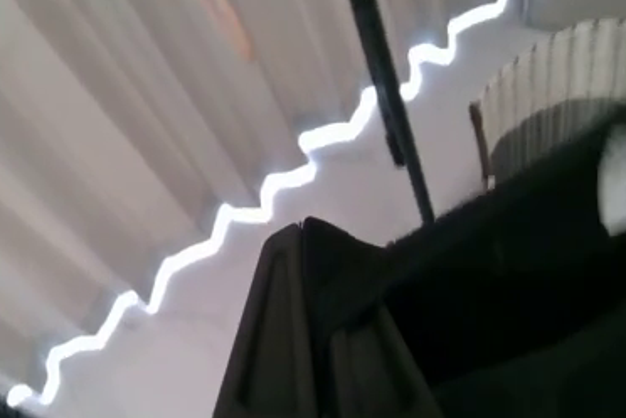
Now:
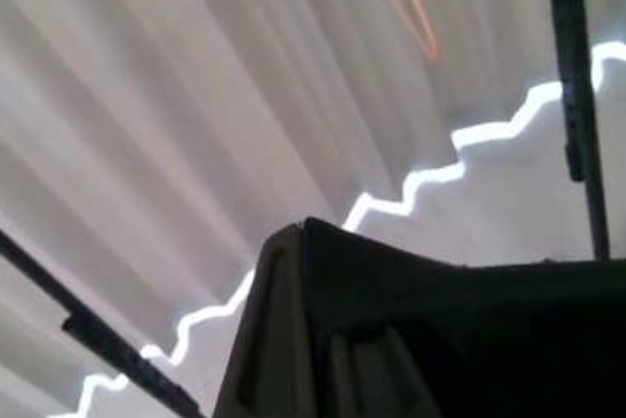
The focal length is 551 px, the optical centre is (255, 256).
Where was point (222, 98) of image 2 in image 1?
[62, 120]
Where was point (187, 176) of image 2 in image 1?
[34, 204]
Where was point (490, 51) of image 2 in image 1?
[318, 58]
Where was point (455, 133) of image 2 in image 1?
[301, 137]
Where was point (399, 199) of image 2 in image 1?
[258, 206]
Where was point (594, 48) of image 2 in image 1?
[408, 50]
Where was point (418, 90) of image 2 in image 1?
[257, 99]
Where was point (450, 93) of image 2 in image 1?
[290, 99]
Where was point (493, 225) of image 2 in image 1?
[343, 218]
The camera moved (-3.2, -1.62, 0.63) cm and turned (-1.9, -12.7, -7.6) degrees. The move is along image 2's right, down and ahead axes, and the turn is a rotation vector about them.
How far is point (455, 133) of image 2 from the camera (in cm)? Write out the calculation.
In image 1: (301, 137)
Lens distortion: small
With the camera's turn undone = (301, 137) rotated by (1.9, 12.7, 7.6) degrees = (447, 127)
Disparity in x = 447 - 455 = -8 px, too small to triangulate
Depth ≈ 147.5 cm
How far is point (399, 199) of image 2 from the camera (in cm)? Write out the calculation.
In image 1: (258, 206)
Lens distortion: small
With the camera's turn undone = (258, 206) rotated by (1.9, 12.7, 7.6) degrees = (390, 195)
Disparity in x = 390 - 399 = -9 px, too small to triangulate
Depth ≈ 151.1 cm
